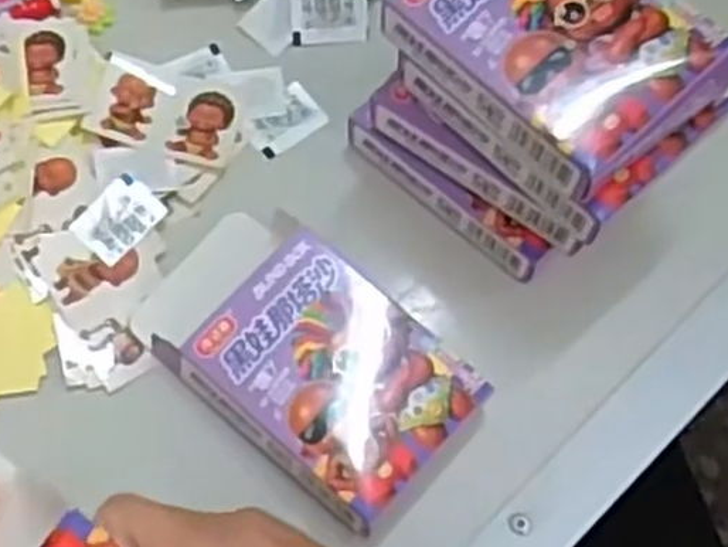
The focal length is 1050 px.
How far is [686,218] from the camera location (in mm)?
423

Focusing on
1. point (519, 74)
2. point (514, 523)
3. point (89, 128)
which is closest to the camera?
point (519, 74)

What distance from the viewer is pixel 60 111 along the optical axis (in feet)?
1.362

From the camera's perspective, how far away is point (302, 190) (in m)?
0.421

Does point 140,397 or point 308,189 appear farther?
point 308,189

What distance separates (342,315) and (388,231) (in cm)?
6.2

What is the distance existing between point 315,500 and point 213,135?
0.154 meters

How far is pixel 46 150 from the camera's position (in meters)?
0.410

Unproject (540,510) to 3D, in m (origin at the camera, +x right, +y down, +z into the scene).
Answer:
(0.061, 0.083, 0.376)

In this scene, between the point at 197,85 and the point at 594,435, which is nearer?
the point at 594,435

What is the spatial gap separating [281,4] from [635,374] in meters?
0.208

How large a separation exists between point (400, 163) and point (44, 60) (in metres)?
0.155

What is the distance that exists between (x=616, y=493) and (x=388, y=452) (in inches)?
3.25

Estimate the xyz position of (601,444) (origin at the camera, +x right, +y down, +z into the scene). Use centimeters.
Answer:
(8.4, 6.1, 38.7)

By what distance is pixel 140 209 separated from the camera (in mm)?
405

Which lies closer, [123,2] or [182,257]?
[182,257]

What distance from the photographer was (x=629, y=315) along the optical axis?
1.345 feet

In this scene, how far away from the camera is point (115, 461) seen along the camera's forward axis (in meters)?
0.379

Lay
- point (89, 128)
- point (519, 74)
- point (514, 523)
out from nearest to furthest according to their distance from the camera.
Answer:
point (519, 74), point (514, 523), point (89, 128)

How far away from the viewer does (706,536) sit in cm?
56.9

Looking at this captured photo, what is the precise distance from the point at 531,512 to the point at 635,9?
17.3cm

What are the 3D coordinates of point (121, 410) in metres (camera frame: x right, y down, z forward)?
(-0.090, 0.051, 0.382)

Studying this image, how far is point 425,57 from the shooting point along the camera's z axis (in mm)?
352
